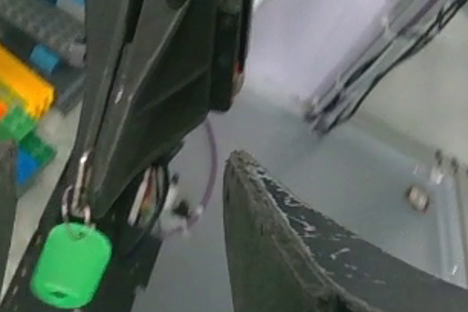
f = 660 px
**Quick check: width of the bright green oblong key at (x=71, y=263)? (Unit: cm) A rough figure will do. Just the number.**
2

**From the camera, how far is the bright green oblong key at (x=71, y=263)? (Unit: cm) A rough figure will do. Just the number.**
22

